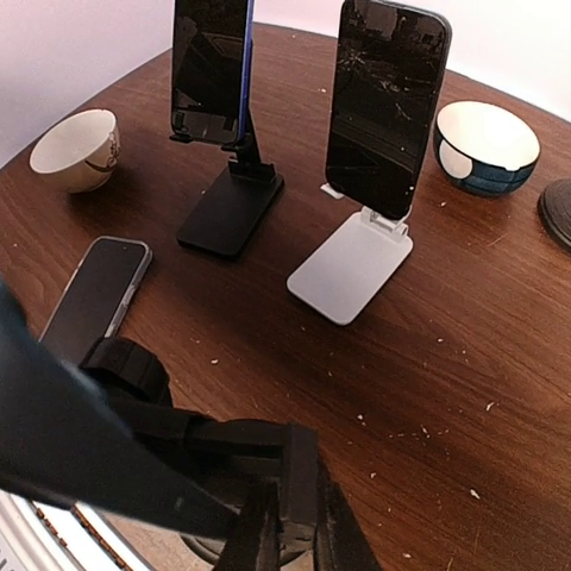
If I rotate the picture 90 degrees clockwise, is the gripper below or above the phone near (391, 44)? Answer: above
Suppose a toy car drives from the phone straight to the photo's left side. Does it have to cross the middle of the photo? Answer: yes
